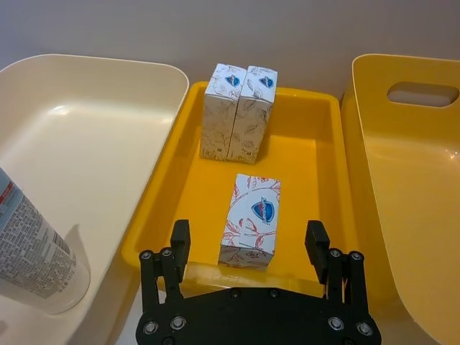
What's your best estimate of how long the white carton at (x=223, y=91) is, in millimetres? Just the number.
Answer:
109
